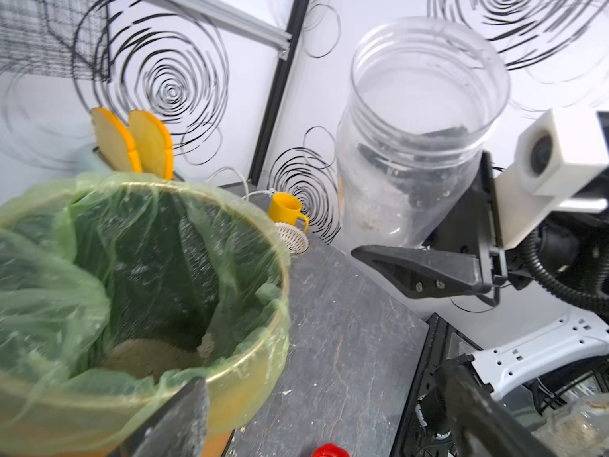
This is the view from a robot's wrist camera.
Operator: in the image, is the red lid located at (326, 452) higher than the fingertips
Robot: no
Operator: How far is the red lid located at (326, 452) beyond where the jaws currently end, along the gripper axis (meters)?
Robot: 0.149 m
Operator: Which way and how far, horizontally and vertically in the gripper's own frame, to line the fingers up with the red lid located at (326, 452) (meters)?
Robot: left: 0.002 m and down: 0.355 m
